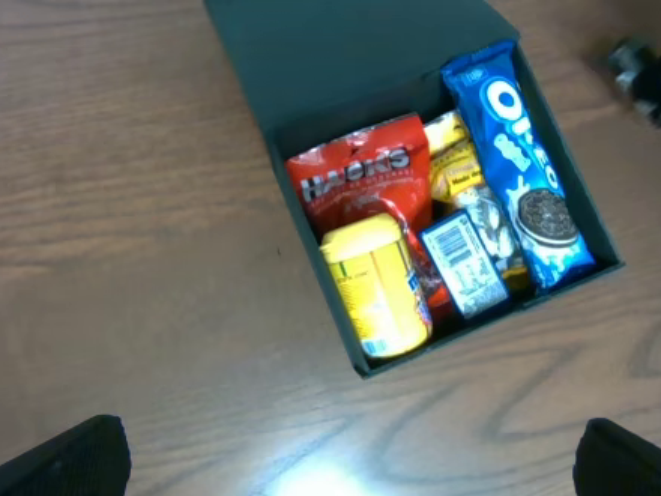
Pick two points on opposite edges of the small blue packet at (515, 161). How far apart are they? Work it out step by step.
Real size ≈ 17.0 cm
Edges: (476, 52), (559, 281)
Size in pixels = √((559 - 476)² + (281 - 52)²) = 244 px
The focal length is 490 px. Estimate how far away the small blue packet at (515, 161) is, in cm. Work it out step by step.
Distance = focal length × real size / size in pixels = 490 × 17.0 / 244 = 34.1 cm
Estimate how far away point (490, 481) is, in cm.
39.0
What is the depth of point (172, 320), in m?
0.391
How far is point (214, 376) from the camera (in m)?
0.387
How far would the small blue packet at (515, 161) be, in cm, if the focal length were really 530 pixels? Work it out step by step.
Distance = focal length × real size / size in pixels = 530 × 17.0 / 244 = 36.9 cm
